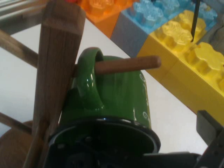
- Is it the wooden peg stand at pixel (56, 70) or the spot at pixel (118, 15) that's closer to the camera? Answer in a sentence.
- Checking the wooden peg stand at pixel (56, 70) against the spot at pixel (118, 15), the one with less depth is the wooden peg stand at pixel (56, 70).
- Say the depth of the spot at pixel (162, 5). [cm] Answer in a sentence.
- In camera coordinates, the spot at pixel (162, 5) has a depth of 101.5 centimeters.
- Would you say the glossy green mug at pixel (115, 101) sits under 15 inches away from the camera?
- yep
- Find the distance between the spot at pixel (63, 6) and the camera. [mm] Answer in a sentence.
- The spot at pixel (63, 6) sits 117 millimeters from the camera.
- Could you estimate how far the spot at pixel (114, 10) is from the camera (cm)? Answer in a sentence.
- The spot at pixel (114, 10) appears at a camera distance of 92.2 centimeters.
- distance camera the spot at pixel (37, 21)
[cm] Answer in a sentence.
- Relative to the camera, the spot at pixel (37, 21) sits at a depth of 80.8 centimeters.
